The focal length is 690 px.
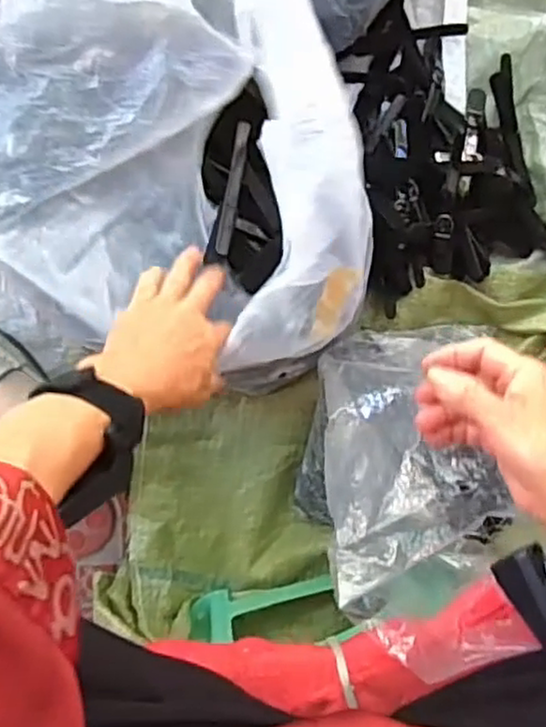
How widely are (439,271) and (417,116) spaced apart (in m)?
0.137

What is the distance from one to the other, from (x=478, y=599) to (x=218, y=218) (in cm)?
34.7

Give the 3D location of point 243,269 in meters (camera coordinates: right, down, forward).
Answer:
(-0.022, -0.076, 0.572)

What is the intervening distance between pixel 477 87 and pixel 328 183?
0.875 ft

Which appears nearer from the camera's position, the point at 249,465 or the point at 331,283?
the point at 331,283

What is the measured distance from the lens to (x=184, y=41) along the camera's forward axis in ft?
1.656

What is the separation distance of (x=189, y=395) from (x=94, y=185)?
192mm

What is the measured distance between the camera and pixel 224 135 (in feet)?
1.890

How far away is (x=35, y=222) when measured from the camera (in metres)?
0.520

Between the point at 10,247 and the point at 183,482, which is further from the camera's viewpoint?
the point at 183,482

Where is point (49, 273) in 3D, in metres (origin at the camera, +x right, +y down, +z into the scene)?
(-0.156, -0.063, 0.515)

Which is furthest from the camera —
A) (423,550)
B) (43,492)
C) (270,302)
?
(270,302)

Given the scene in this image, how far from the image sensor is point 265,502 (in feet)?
2.162

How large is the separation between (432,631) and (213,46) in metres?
0.443

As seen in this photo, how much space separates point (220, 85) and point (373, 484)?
316 millimetres

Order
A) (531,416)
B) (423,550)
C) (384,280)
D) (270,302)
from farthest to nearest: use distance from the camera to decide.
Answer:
(384,280) > (270,302) > (423,550) > (531,416)

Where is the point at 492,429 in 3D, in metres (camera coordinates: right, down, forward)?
(0.122, 0.036, 0.369)

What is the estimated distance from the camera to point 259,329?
498mm

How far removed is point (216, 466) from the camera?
66.0 cm

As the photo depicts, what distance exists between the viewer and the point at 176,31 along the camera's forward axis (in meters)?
0.500

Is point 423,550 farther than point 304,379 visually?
No

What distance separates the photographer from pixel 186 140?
56.0 centimetres

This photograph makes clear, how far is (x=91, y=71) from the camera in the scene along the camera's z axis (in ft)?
1.650
